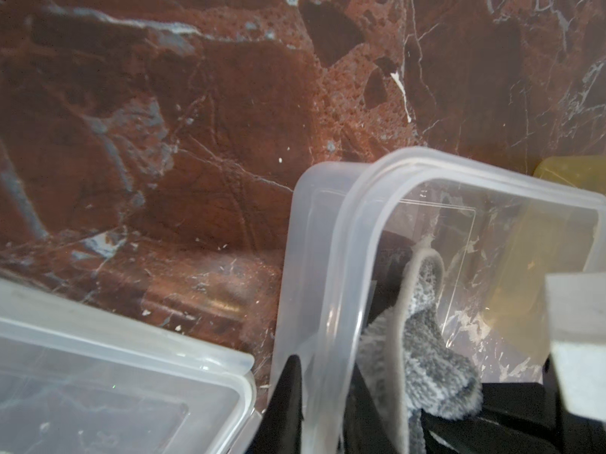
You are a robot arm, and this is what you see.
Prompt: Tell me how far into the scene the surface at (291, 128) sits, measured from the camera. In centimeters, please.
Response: 12.0

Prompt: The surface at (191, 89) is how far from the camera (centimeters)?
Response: 10.3

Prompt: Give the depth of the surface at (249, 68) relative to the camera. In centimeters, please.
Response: 10.8

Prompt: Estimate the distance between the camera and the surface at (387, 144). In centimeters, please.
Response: 14.0

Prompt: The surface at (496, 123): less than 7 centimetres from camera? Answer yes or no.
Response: no

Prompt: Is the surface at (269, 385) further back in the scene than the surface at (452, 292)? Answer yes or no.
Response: no

